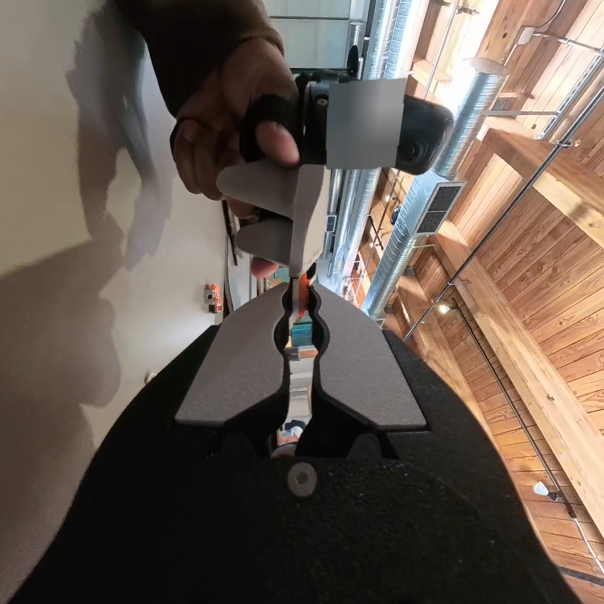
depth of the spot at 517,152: 2.21 m
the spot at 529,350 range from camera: 2.48 m
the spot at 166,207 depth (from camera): 0.20 m
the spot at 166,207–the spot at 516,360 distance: 3.14 m
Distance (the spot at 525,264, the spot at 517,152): 1.08 m
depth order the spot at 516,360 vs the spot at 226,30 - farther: the spot at 516,360
